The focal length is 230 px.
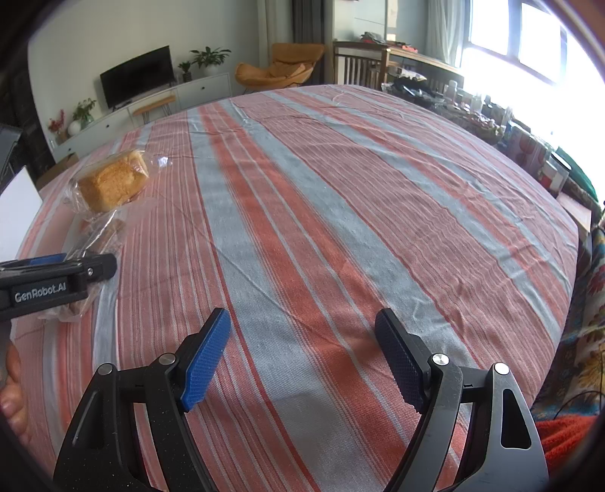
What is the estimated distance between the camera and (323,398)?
0.10m

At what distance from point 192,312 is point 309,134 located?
0.867 feet

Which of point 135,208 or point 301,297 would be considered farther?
point 135,208

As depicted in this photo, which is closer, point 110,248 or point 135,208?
point 110,248

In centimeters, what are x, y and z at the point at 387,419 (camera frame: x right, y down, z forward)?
(4.2, 8.2, 8.5)

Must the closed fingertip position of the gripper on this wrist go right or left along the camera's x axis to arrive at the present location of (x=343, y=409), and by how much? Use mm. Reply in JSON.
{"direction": "right", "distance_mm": 20}

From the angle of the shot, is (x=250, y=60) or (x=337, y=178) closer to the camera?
(x=337, y=178)

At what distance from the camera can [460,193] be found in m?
0.20

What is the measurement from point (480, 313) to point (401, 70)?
6.533ft

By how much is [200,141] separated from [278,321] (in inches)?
11.58

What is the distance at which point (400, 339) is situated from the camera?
83 mm

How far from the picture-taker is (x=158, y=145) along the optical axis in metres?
0.31

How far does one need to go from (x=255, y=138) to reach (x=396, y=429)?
1.080 ft

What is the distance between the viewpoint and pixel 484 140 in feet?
1.47

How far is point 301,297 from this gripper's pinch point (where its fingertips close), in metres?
0.01

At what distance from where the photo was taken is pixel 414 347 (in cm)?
7.7

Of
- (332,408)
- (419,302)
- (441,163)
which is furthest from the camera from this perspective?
(441,163)

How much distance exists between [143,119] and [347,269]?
2.88 metres

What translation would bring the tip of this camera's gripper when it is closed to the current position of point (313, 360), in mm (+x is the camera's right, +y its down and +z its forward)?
(6, 19, -21)

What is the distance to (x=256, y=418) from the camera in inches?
3.49

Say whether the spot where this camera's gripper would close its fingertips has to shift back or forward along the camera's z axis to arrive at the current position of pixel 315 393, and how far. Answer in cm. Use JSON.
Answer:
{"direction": "back", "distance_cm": 3.2}

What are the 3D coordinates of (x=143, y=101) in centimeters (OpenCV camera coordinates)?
(-171.8, -163.4, 173.6)

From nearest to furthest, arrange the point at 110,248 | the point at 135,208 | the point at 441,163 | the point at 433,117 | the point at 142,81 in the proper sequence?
the point at 110,248 → the point at 135,208 → the point at 441,163 → the point at 433,117 → the point at 142,81

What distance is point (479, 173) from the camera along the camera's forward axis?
0.24 m

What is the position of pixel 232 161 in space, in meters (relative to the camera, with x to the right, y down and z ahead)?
(-0.075, -0.099, 0.243)

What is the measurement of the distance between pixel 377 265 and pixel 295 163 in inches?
5.68

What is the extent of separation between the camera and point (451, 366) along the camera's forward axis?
62 millimetres
